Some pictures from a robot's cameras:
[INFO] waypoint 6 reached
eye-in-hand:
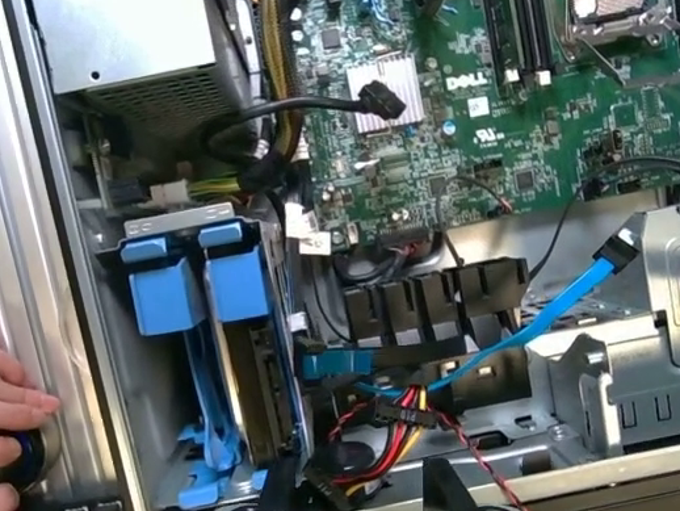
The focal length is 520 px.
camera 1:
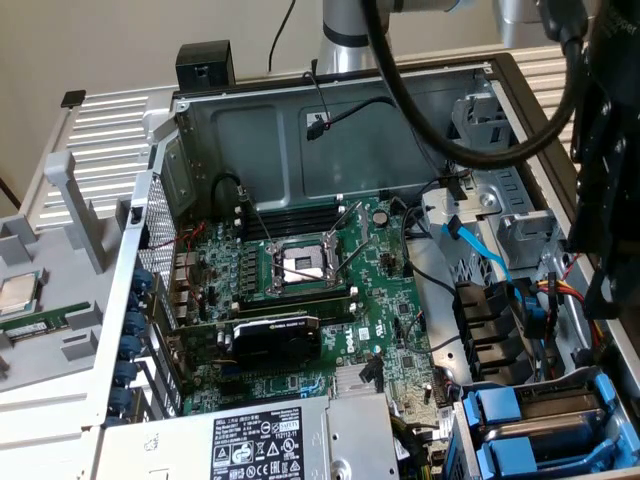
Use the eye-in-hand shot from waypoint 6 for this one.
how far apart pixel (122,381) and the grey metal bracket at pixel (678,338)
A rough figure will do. 11 in.
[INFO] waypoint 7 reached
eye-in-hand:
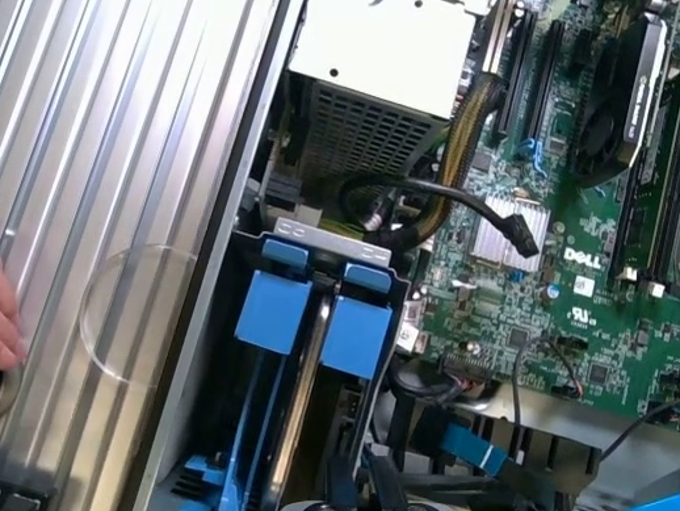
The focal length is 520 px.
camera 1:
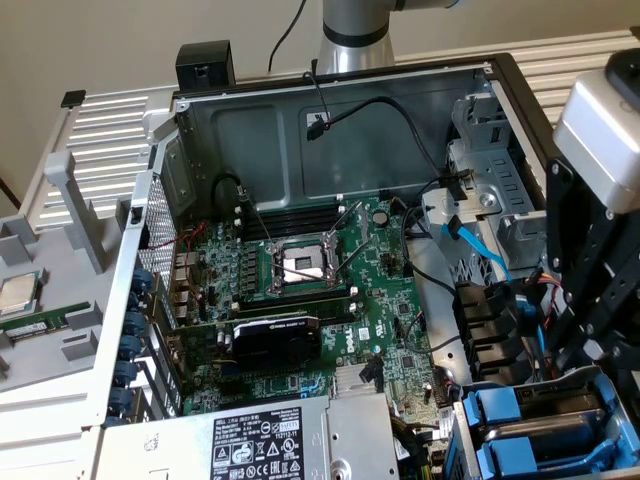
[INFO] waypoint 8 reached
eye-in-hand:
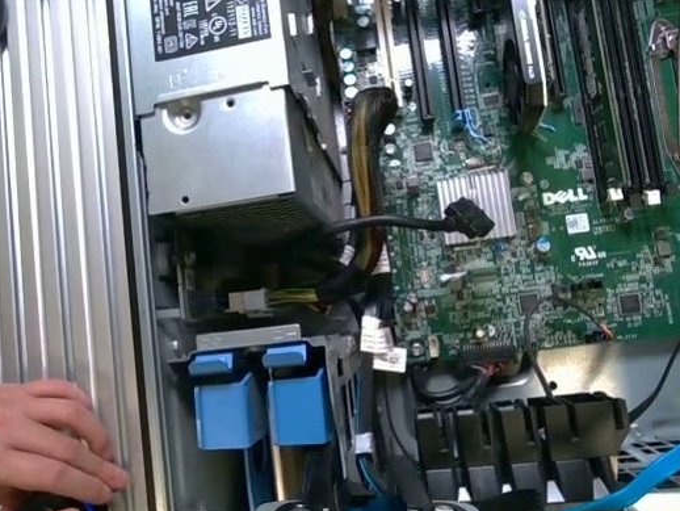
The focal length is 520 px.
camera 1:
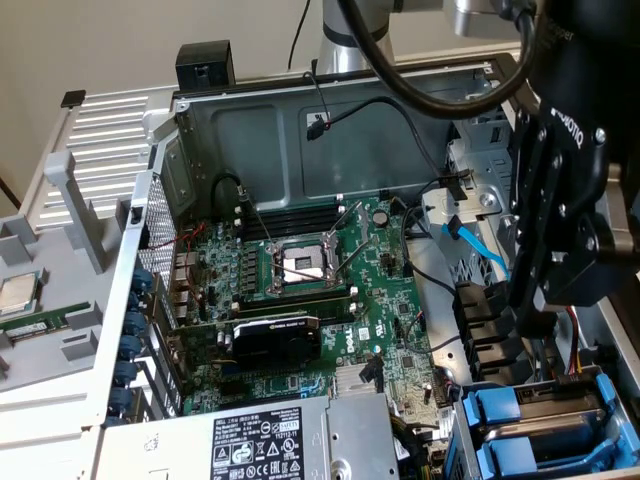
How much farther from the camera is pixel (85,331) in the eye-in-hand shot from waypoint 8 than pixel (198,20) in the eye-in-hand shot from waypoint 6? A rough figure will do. 8 in.
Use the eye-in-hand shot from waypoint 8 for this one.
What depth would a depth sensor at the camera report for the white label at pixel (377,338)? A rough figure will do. 11 in.
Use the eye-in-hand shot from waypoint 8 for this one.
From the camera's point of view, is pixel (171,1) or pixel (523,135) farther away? Pixel (523,135).
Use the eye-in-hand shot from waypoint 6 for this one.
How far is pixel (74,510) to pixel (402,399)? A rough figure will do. 11 in.
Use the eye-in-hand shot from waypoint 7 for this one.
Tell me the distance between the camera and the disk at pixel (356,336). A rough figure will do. 7 in.
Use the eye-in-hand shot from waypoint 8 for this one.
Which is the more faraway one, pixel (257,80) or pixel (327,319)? Pixel (327,319).
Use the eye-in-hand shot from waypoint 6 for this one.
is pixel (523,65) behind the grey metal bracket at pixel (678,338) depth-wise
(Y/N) Y.
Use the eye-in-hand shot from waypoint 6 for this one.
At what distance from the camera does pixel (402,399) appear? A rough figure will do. 7 in.
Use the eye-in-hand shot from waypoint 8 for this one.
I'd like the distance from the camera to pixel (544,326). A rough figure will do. 13 in.
